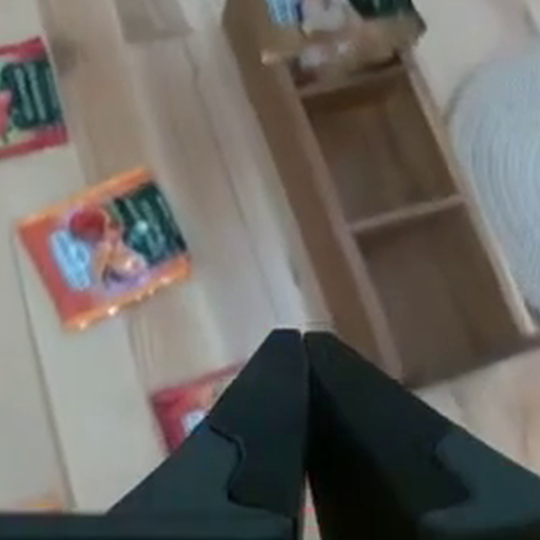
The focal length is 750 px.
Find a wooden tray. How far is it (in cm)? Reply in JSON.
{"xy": [423, 302], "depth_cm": 39.5}
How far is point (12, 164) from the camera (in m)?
0.395
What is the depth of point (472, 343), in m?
0.387
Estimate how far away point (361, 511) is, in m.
0.074
